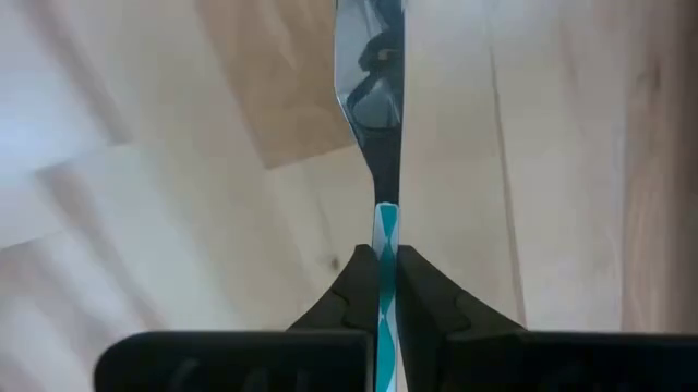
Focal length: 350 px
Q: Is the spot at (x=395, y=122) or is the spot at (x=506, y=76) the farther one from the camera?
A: The spot at (x=506, y=76)
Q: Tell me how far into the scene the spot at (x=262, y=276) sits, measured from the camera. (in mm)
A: Approximately 158mm
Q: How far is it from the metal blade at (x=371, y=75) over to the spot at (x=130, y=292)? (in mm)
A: Approximately 147mm
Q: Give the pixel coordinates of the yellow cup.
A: The camera can't see the yellow cup from here.
